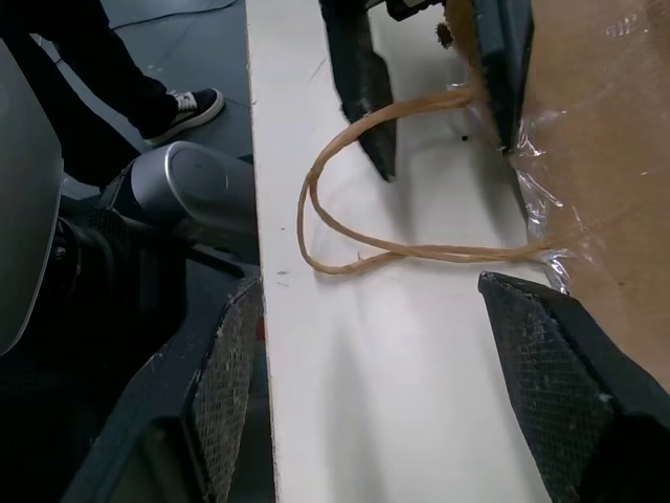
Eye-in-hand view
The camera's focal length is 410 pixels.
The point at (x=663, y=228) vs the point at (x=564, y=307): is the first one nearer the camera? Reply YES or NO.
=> NO
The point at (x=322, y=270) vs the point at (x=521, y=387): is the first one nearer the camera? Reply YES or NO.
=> NO
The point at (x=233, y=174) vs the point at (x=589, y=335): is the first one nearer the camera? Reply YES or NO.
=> NO
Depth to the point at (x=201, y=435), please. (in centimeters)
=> Roughly 6.3 cm.
